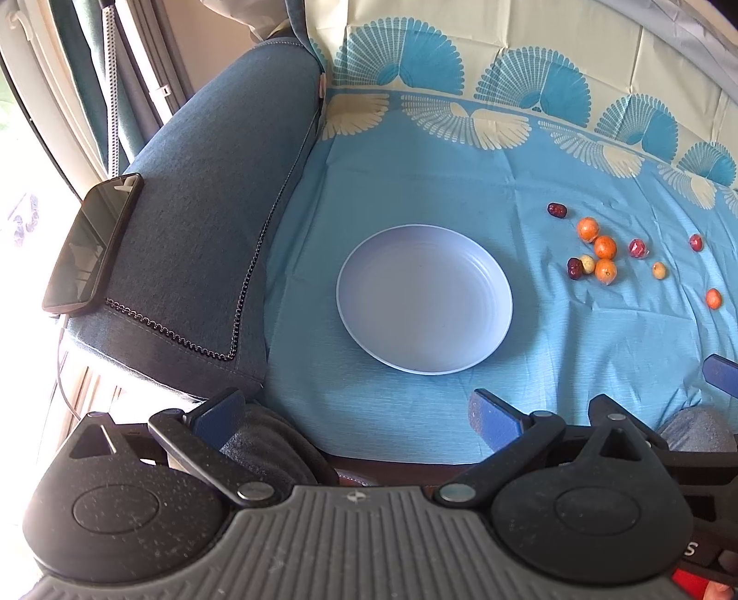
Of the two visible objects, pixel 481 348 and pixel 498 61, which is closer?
pixel 481 348

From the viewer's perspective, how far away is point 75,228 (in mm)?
246

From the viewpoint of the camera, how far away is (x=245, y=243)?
35.9cm

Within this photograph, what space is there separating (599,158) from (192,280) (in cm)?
75.0

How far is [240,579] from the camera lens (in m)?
0.037

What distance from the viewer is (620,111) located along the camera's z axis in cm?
50.3

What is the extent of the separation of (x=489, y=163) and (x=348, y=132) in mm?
261

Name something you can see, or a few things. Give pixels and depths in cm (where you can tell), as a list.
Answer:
- empty pale blue plate (425, 300): 38.3 cm
- lone orange (714, 299)
- black phone (90, 243): 23.8 cm
- blue-grey sofa armrest (199, 194): 30.2 cm
- blue patterned cloth (415, 185): 49.4 cm

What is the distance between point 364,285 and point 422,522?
0.341 meters

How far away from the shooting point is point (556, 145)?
1.795 ft

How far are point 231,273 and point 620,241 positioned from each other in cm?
56.0

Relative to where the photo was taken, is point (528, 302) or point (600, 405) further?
point (528, 302)

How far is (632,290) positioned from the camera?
1.245ft

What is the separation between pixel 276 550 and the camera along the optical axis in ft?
0.145

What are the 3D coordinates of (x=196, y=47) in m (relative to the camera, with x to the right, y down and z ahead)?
(-0.466, -0.746, 0.686)

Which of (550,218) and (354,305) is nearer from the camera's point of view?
(354,305)

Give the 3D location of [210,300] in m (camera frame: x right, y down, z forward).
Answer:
(-0.136, -0.007, 0.293)

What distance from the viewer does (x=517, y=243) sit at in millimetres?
432
